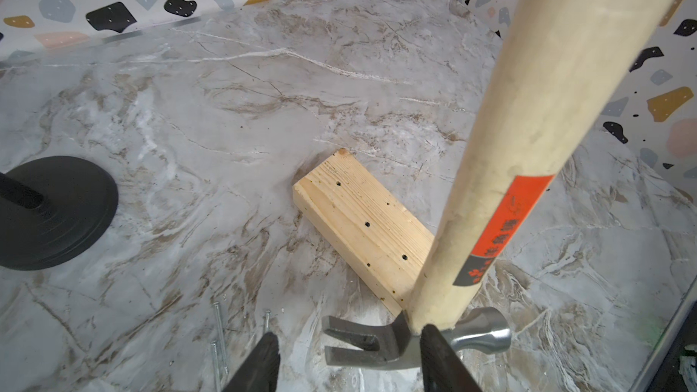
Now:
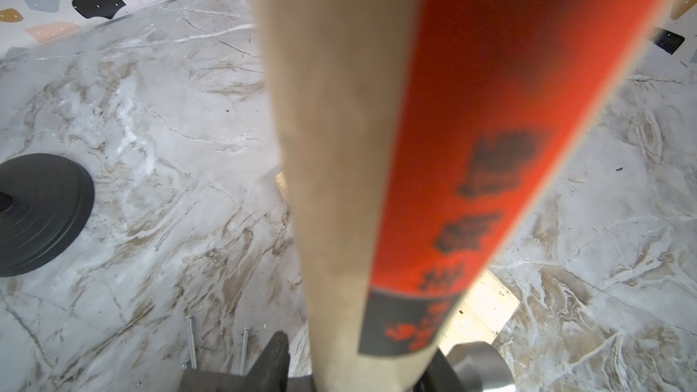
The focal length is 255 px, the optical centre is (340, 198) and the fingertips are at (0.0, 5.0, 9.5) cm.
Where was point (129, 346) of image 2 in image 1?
[160, 330]
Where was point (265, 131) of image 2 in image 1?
[276, 147]
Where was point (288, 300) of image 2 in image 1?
[302, 288]
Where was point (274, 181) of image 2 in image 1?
[289, 189]
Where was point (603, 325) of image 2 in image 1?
[538, 304]
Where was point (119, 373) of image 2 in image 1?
[152, 354]
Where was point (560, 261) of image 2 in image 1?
[508, 257]
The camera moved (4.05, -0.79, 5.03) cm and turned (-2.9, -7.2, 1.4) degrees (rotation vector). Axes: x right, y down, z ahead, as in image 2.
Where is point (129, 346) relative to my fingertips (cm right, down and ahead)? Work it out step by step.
In image 1: (160, 330)
Lens distortion: small
Without the rotation = (160, 330) rotated by (2.9, 7.2, -1.4) degrees = (210, 309)
Parallax in x = 210 - 129 = 81 px
Pixels from centre = 210 - 340 = -130 px
Depth = (focal length × move right - pixels from centre × move ahead) / parallax = (255 × 4.05 - (-130) × 5.03) / 81 = (1032.75 - (-653.9)) / 81 = 1686.65 / 81 = 20.8 cm
Right of the camera ≈ -17.3 cm
Down from the camera ≈ 11.3 cm
Offset = (right, down, depth) - fingertips = (-17.3, 11.3, 20.8) - (0.0, 5.0, 9.5) = (-17.3, 6.3, 11.3) cm
Would closing now pinch that exact spot? no
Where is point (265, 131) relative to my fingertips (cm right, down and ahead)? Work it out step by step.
In image 1: (276, 147)
Lens distortion: small
Without the rotation = (276, 147) rotated by (2.9, 7.2, -1.4) degrees = (307, 136)
Parallax in x = 307 - 265 = 42 px
Pixels from centre = 307 - 340 = -33 px
Depth = (focal length × move right - pixels from centre × move ahead) / parallax = (255 × 4.05 - (-33) × 5.03) / 42 = (1032.75 - (-165.99)) / 42 = 1198.74 / 42 = 28.5 cm
Right of the camera ≈ -8.4 cm
Down from the camera ≈ -7.0 cm
Offset = (right, down, depth) - fingertips = (-8.4, -7.0, 28.5) - (0.0, 5.0, 9.5) = (-8.4, -12.0, 19.0) cm
Would closing now pinch that exact spot? no
